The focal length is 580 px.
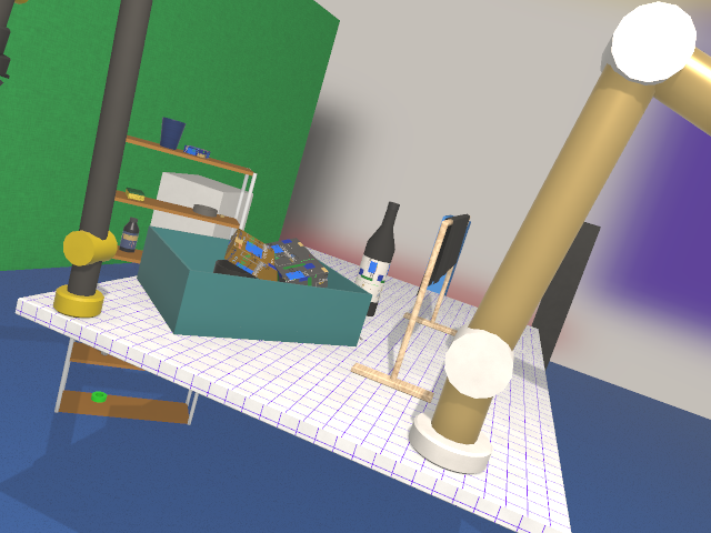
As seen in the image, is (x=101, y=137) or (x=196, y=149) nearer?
(x=101, y=137)

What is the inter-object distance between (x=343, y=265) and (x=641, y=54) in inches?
56.80

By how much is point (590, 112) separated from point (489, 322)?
1.026 ft

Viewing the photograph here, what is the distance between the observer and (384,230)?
148.4cm

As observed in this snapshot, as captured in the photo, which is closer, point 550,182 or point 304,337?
point 550,182

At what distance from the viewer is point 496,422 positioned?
1.065 metres

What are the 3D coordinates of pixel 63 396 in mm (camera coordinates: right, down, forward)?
(-1178, 527, 2332)

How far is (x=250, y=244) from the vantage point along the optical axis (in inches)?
48.56

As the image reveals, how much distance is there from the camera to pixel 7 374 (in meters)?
2.390

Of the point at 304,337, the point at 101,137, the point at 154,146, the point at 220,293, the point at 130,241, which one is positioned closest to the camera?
the point at 101,137

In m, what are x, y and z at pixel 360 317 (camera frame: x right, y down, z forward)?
(0.011, 0.107, 1.226)

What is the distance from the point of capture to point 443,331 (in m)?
1.583

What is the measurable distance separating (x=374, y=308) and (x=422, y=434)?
689 millimetres

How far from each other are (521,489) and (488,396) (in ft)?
0.512

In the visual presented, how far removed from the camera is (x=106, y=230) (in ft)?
3.153

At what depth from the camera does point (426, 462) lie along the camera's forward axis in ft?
2.744

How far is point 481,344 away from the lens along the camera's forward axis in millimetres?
807
